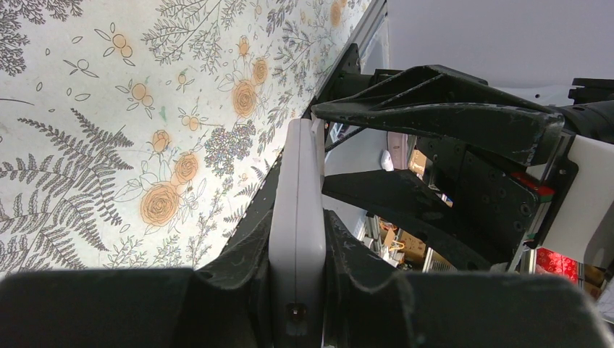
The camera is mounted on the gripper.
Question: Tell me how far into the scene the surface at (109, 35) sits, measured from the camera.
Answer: approximately 21.3 cm

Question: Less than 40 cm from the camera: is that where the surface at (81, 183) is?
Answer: yes

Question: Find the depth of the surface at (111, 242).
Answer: approximately 24.4 cm

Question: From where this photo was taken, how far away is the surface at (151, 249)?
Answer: approximately 28.0 cm

